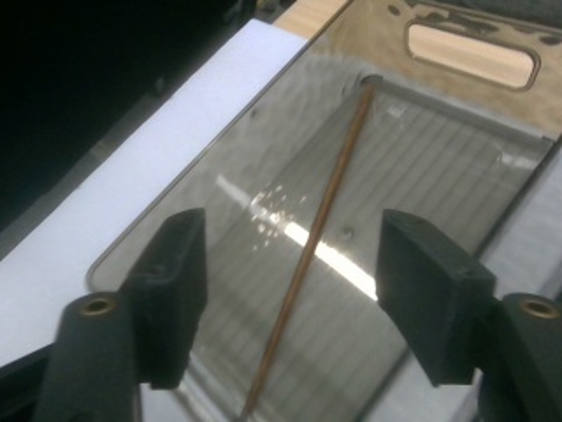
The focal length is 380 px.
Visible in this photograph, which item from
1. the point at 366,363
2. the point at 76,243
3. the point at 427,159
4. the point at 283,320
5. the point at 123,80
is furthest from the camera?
the point at 123,80

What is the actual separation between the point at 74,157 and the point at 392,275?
1320 mm

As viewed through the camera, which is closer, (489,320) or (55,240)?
(489,320)

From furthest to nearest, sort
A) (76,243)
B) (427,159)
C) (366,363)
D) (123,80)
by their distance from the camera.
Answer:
(123,80)
(76,243)
(427,159)
(366,363)

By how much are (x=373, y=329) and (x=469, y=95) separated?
17.9 cm

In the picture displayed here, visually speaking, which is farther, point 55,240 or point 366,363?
point 55,240

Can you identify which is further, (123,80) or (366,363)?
(123,80)

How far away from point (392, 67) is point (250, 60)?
0.140m

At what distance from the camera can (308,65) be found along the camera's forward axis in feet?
0.863

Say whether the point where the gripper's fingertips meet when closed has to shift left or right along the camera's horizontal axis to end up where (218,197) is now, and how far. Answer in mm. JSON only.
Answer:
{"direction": "left", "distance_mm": 45}

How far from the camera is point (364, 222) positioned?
26.4 centimetres

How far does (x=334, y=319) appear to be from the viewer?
23.8 cm

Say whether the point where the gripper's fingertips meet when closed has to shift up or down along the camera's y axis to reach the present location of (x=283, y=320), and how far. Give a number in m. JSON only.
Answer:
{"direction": "down", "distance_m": 0.063}

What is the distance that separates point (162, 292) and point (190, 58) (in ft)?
4.931

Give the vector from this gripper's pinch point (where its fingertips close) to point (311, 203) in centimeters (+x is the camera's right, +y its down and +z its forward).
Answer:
(2.0, -1.2, 16.6)

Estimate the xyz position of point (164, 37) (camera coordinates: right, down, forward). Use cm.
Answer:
(-39.7, -58.8, 127.0)

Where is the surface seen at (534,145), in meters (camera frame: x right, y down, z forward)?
(0.167, -0.044, 0.261)

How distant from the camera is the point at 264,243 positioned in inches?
10.75

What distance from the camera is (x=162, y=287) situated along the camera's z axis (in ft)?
0.205

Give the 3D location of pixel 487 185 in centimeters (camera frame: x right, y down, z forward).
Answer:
(13.4, -1.7, 25.7)

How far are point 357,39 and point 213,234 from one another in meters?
0.184

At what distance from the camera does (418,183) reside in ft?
0.882

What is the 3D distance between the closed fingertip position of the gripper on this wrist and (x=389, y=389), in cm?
14.9

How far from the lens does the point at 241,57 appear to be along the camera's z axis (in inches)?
14.91

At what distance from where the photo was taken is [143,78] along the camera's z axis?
127.7 centimetres

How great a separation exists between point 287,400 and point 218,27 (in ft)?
4.914

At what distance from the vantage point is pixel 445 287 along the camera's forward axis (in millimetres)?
75
